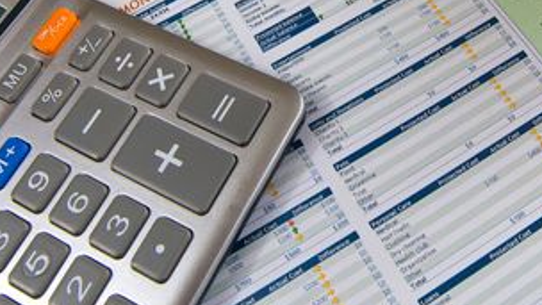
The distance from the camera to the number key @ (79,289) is 0.211 m.
